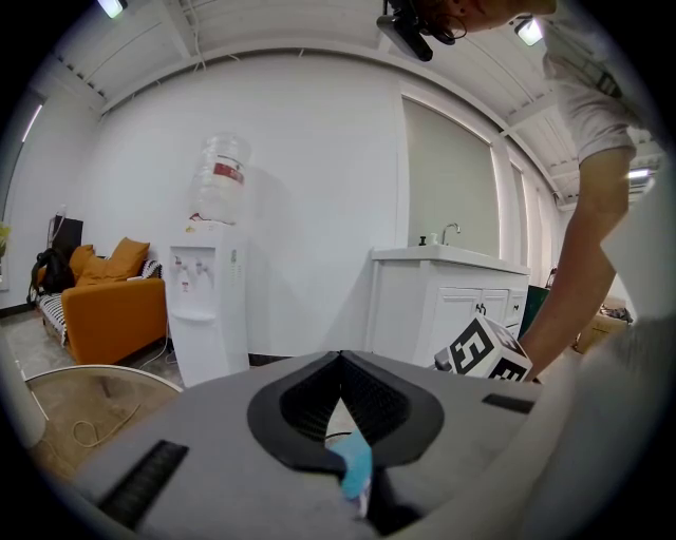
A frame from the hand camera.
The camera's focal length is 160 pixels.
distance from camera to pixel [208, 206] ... 585 mm
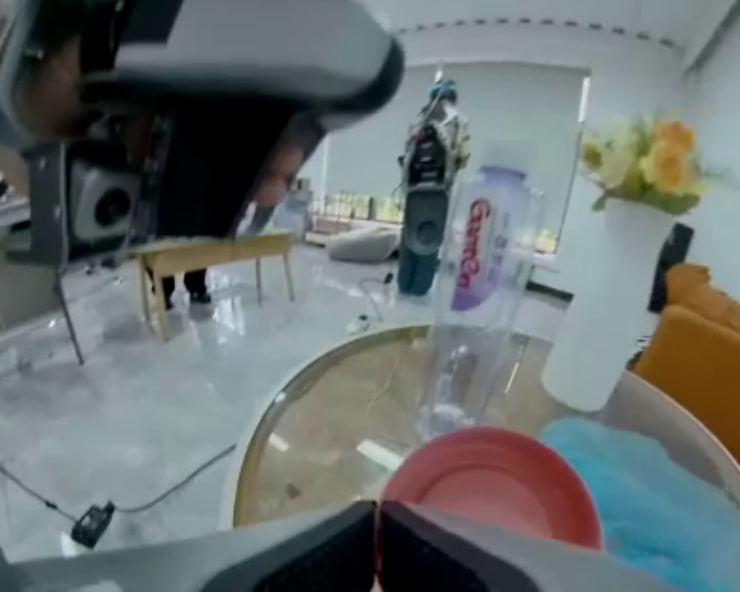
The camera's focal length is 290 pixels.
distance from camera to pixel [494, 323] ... 183 mm
